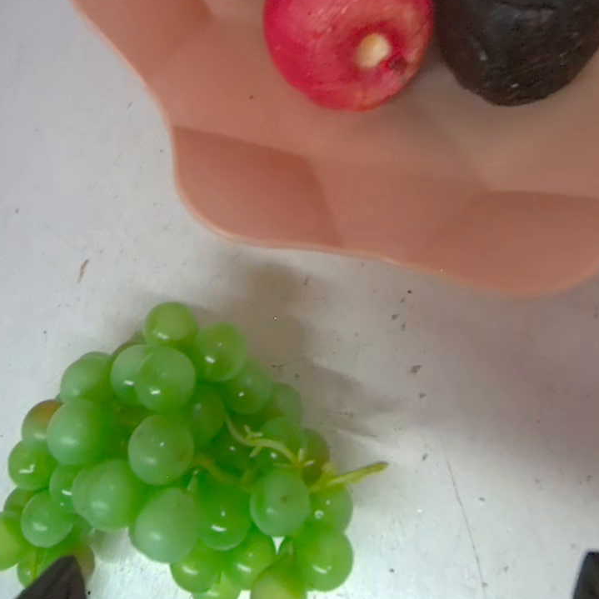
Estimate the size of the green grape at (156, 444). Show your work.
True size: about 1.8 cm
Edges: (137, 426), (184, 472)
Apparent size = sqrt((184 - 137)^2 + (472 - 426)^2) = 66 px
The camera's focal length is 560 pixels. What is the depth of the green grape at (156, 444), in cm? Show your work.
Distance from the camera = focal length * true size / apparent size = 560 * 1.8 / 66 = 15.3 cm
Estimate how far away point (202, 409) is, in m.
0.183
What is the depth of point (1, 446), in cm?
23.9
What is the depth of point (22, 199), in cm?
25.4
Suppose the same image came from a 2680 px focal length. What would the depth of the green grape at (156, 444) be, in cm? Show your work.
Distance from the camera = focal length * true size / apparent size = 2680 * 1.8 / 66 = 73.1 cm
